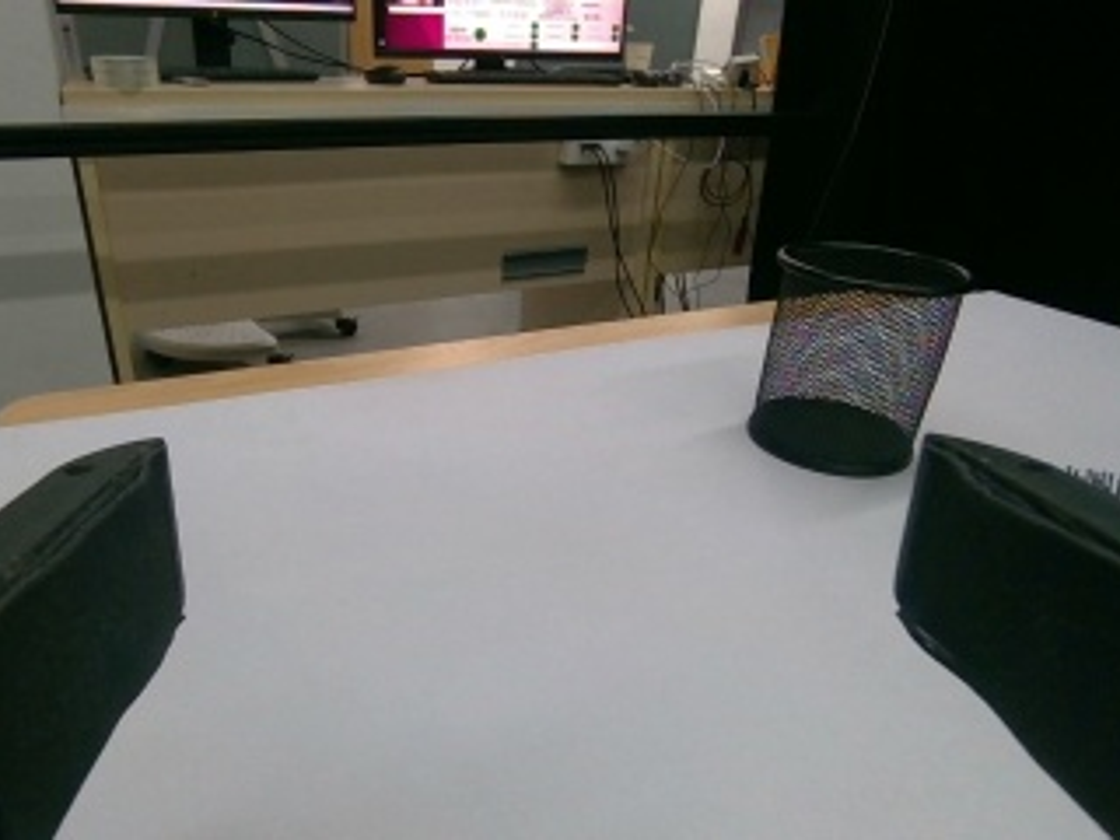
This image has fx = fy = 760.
the cup at (869, 295) end-to-end length (cm) = 12.4
